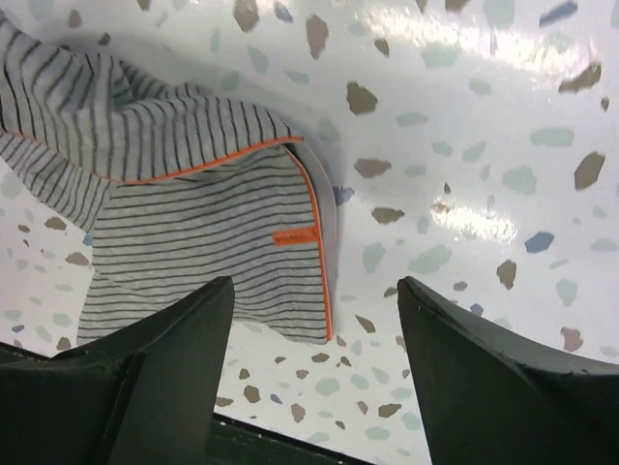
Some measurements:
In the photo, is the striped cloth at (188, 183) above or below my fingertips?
Above
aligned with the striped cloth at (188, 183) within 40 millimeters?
No
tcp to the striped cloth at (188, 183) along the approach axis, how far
3.5 inches
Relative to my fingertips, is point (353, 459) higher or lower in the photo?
Lower
